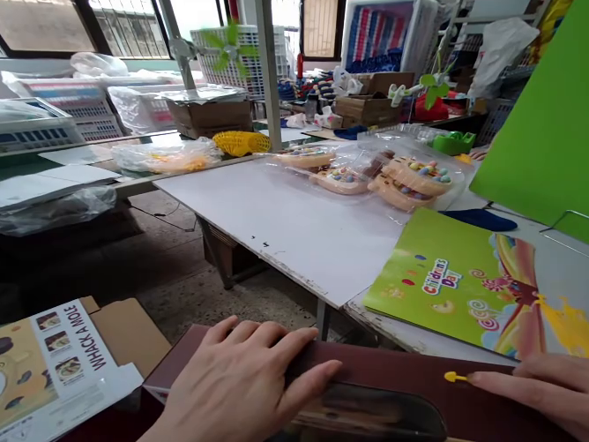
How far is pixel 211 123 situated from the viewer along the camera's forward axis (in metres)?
1.29

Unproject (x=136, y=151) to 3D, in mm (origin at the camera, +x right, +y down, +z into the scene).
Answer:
(-563, -324, 1072)

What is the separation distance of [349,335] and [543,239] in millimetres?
772

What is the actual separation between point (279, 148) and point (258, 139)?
0.306 ft

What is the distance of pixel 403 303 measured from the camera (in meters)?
0.43

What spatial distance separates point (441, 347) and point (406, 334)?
0.05 m

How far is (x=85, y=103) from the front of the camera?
9.633 ft

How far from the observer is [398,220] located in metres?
0.67

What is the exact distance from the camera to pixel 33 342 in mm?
597

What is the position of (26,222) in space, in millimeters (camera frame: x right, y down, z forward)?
(-700, 10, 776)

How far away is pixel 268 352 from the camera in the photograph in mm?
207

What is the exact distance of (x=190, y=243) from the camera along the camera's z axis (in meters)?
1.72

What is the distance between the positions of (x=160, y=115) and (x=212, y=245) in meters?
1.47

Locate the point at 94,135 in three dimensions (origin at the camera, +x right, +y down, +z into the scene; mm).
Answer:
(-2146, -1198, 3287)

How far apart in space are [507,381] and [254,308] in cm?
118.0

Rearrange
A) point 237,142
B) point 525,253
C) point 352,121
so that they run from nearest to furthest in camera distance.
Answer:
point 525,253 → point 237,142 → point 352,121

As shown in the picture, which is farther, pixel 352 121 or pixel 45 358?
pixel 352 121

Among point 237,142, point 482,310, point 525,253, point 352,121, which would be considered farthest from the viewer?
point 352,121

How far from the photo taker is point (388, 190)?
71.7 cm

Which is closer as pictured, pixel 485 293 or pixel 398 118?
pixel 485 293

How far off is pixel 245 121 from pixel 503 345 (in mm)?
1471

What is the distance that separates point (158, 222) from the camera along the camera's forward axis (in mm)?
1989
